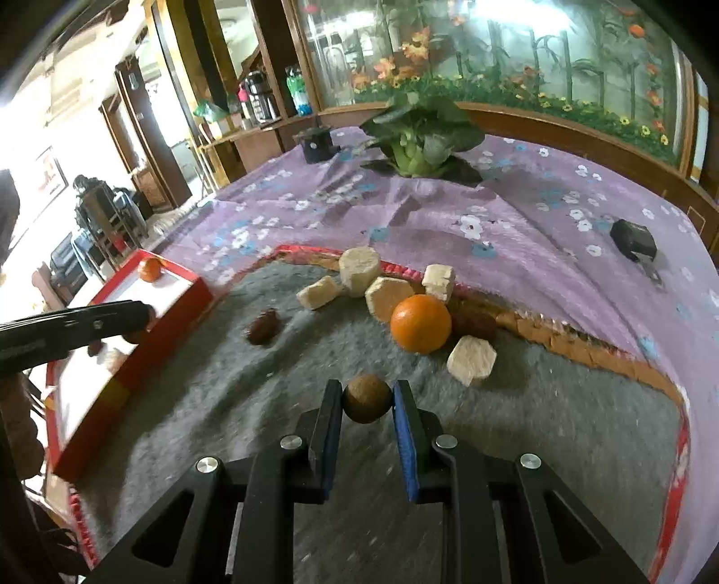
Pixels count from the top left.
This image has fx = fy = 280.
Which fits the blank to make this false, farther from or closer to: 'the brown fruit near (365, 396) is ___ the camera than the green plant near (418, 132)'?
Farther from
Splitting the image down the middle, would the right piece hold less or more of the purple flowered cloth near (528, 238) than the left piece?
More
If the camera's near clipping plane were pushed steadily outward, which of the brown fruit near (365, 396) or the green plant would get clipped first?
The brown fruit
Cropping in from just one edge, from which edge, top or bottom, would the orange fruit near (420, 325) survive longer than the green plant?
Top
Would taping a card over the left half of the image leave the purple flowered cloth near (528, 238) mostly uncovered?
Yes
